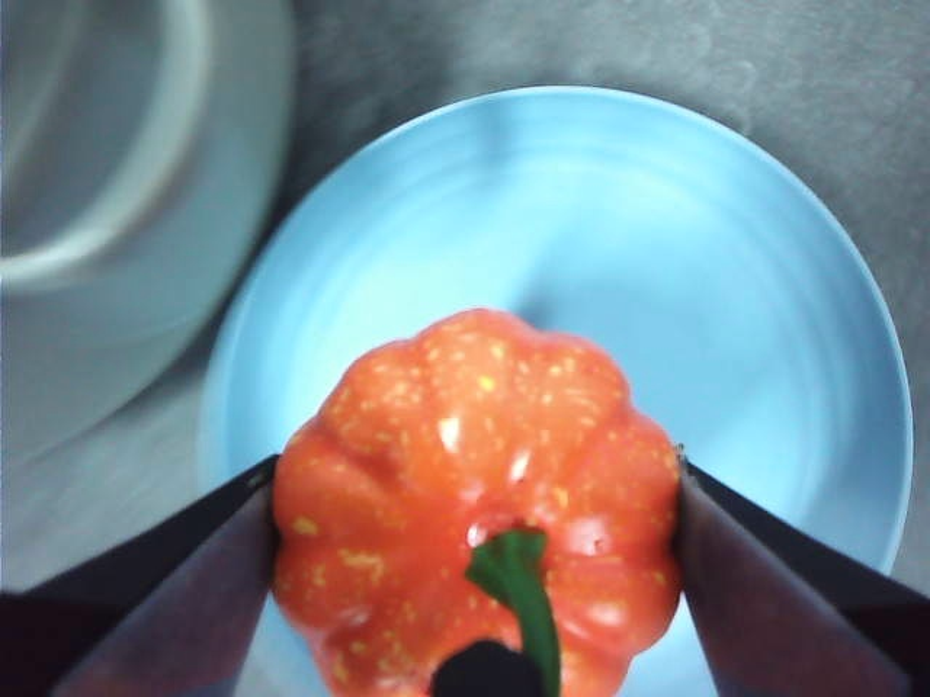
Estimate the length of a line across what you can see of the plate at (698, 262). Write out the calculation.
True size ≈ 19.1 cm
Edges: (254, 269), (900, 348)
Size in the image = √((900 − 254)² + (348 − 269)²) = 651 px
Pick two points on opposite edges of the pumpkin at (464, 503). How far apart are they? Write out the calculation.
True size ≈ 6.8 cm
Edges: (275, 503), (674, 503)
Size in the image = 674 − 275 = 399 px
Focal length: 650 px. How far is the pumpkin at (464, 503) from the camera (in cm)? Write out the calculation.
Depth = focal length × true size / size in the image = 650 × 6.8 / 399 = 11.1 cm
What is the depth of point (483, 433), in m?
0.104
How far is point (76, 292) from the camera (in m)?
0.147
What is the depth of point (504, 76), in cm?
22.7
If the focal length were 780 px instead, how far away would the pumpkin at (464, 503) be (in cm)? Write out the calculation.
Depth = focal length × true size / size in the image = 780 × 6.8 / 399 = 13.3 cm
